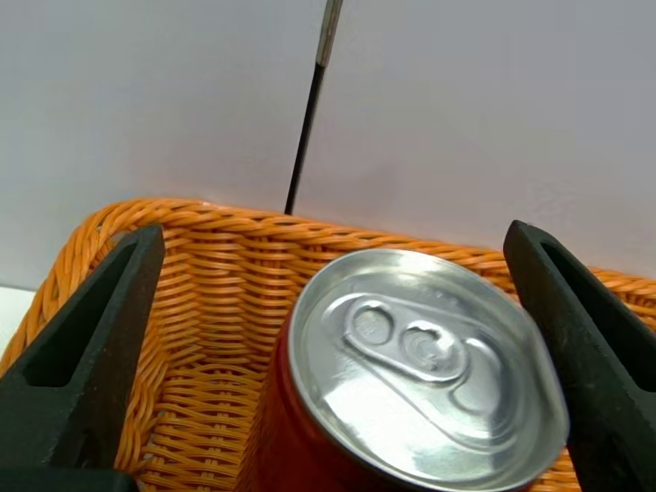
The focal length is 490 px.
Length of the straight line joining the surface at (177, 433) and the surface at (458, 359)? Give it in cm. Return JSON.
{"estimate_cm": 16.5}
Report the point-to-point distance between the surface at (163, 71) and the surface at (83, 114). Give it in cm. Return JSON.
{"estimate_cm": 4.0}
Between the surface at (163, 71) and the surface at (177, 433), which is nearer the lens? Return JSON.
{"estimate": "surface at (163, 71)"}
